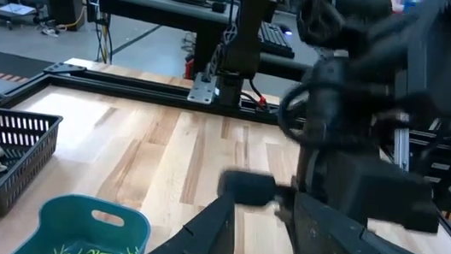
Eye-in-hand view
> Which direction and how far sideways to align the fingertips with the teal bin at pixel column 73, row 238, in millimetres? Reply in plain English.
The lateral move that lines the hand up with the teal bin at pixel column 73, row 238 is 177 mm to the left.
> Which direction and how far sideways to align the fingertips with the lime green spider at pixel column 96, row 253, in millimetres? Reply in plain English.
The lateral move that lines the hand up with the lime green spider at pixel column 96, row 253 is 152 mm to the left.
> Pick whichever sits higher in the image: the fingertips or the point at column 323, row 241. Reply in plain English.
In the image, the fingertips appear higher than the point at column 323, row 241.
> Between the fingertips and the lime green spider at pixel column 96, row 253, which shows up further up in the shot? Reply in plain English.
The fingertips are further up in the shot.
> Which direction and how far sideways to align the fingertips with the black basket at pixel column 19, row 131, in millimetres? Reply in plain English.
The lateral move that lines the hand up with the black basket at pixel column 19, row 131 is 313 mm to the left.
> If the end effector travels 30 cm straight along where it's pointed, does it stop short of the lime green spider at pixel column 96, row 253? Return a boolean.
false
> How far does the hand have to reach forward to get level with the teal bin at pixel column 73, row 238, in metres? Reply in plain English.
The forward offset of the teal bin at pixel column 73, row 238 from the gripper's fingertips along the gripper's axis is 0.132 m.
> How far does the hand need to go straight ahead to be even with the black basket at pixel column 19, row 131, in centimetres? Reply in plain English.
Counting only the direction the gripper points, the black basket at pixel column 19, row 131 is ahead of the jaw tips by 26.5 cm.
